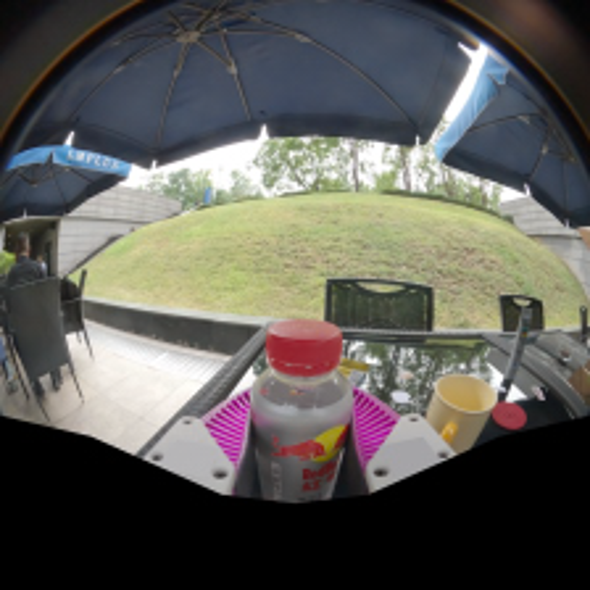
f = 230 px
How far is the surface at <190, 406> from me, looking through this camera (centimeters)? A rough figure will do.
Approx. 28 cm.
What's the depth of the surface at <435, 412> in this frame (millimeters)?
Approx. 194 mm.
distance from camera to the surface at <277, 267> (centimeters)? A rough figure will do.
Approx. 332 cm.
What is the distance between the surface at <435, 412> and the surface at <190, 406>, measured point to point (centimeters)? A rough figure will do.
Approx. 32 cm.
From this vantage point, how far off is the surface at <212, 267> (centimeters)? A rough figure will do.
Approx. 349 cm.
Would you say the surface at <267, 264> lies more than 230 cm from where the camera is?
Yep.
